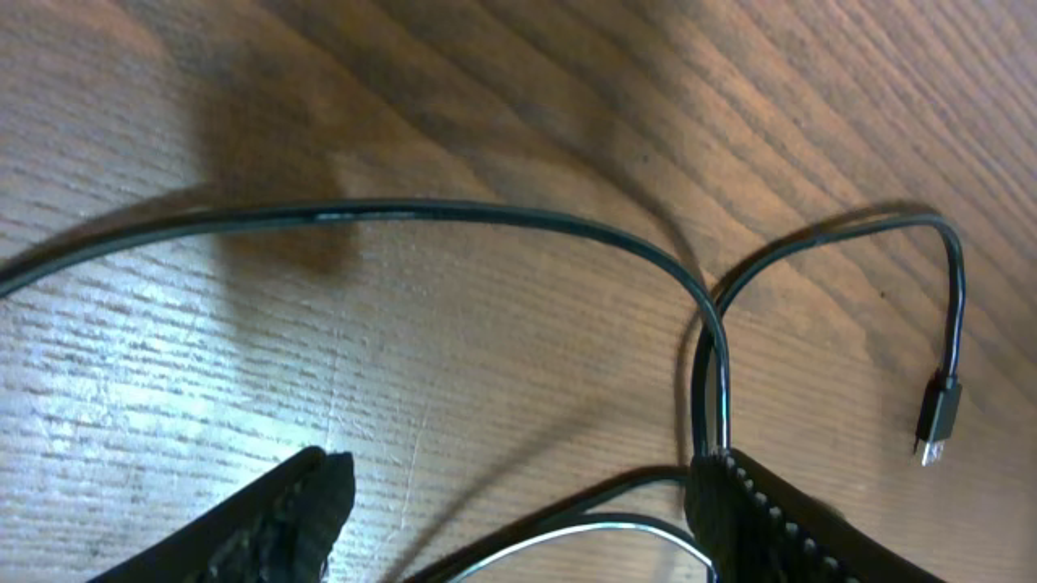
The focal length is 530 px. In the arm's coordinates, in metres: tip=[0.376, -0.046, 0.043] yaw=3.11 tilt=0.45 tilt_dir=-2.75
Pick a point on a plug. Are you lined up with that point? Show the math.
Plug: pixel (942, 397)
Spot straight below the gripper: (440, 368)
Error right in the picture ≈ 0.224 m
Error up in the picture ≈ -0.049 m
Picture right, in the arm's axes = (cos(yaw), sin(yaw)) = (cos(3.11), sin(3.11)) = (-1.000, 0.032)
Picture up, in the arm's axes = (-sin(yaw), cos(yaw)) = (-0.032, -1.000)
Move = error right × picture right + error up × picture up = 0.224 × (-1.000, 0.032) + (-0.049) × (-0.032, -1.000) = (-0.222, 0.056) m
New position = tip + move = (0.376, -0.046) + (-0.222, 0.056) = (0.154, 0.010) m
Length of the move = √((-0.222)² + 0.056²) = 0.229 m
Lined up (within 0.02 m)? 0.229 ≥ 0.02, so no
